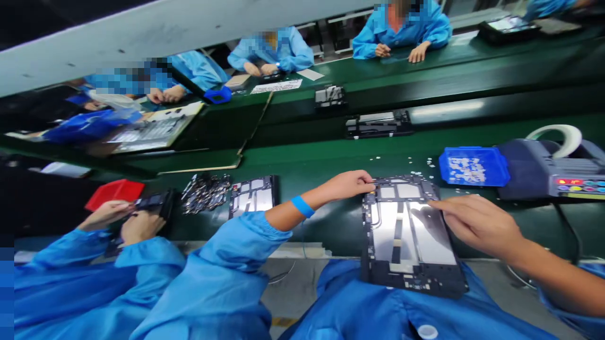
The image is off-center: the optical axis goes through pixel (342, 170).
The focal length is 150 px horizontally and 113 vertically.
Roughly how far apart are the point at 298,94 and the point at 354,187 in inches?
32.05

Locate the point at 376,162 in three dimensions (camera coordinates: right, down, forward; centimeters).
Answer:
(11.8, -3.6, 51.6)

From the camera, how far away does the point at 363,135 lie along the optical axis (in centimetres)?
57.2

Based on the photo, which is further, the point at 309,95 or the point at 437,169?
the point at 309,95

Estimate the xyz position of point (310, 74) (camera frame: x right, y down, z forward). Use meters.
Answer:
(-0.190, -0.757, 0.900)

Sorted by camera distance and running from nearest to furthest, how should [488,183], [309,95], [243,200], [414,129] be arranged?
1. [488,183]
2. [243,200]
3. [414,129]
4. [309,95]

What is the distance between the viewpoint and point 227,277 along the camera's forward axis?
20.1cm

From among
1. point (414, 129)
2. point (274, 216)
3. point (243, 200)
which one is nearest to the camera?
point (274, 216)

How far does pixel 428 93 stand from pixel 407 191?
555 mm

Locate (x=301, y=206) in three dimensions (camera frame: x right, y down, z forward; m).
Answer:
(-0.074, 0.090, 0.279)

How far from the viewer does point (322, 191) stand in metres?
0.298

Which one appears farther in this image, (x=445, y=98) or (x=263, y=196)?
(x=445, y=98)

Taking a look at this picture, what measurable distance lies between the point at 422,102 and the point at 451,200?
0.589 meters

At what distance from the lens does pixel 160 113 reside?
102.6cm

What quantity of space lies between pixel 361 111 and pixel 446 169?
0.441 metres

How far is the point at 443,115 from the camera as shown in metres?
0.567

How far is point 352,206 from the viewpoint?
559 millimetres

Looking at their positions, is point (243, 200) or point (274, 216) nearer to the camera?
point (274, 216)

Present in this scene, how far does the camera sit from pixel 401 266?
26.5 centimetres

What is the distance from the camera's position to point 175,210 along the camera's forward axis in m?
0.571

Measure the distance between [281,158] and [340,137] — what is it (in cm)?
25.9

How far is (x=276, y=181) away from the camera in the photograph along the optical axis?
0.531 meters

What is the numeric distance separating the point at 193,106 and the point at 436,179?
1502 millimetres
